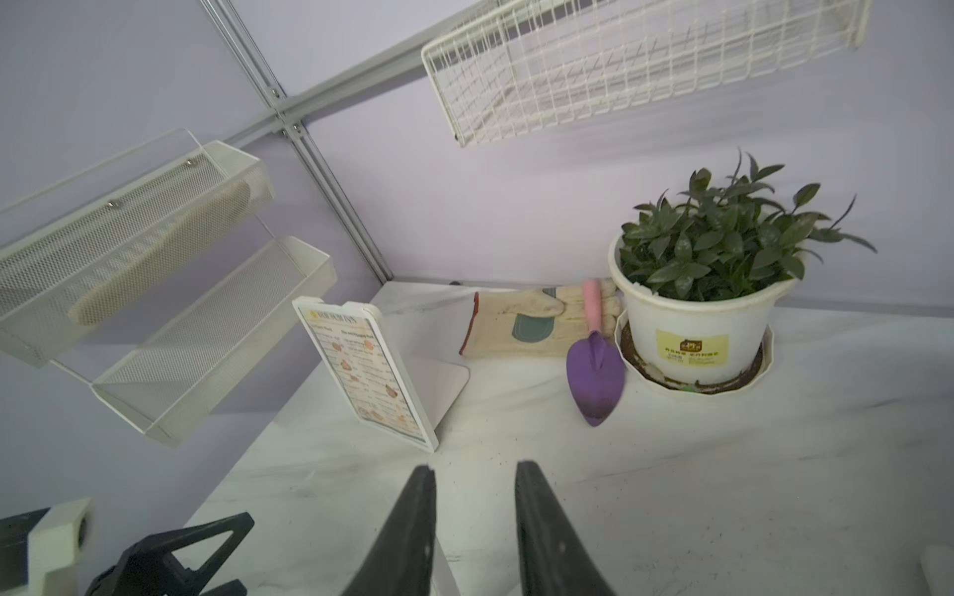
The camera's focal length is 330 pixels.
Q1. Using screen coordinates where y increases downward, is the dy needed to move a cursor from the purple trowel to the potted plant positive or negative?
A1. negative

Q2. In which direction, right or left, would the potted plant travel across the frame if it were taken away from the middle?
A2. right

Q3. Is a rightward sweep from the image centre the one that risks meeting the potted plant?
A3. yes

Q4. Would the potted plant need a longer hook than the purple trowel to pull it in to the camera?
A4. no

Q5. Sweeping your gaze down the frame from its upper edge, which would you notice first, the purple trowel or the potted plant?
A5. the potted plant

